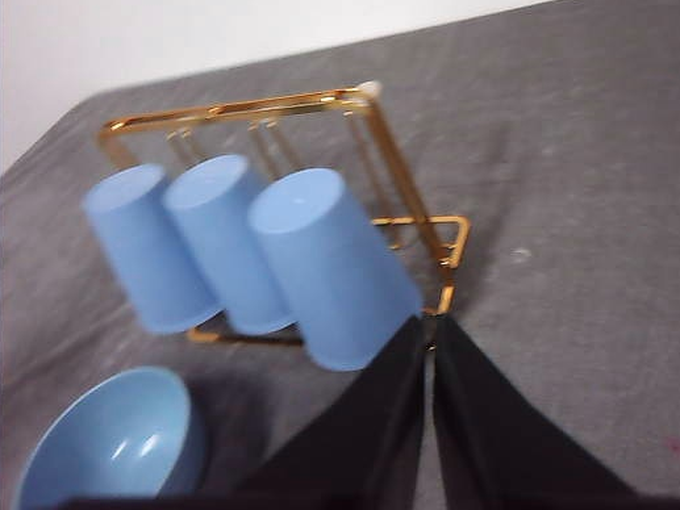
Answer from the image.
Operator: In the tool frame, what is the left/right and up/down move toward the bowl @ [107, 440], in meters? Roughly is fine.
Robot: 0.22m to the left / 0.24m down
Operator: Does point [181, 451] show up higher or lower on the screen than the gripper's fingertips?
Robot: lower
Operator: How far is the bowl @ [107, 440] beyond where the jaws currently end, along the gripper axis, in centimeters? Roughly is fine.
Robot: 22cm
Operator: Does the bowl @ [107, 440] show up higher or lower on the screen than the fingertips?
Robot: lower
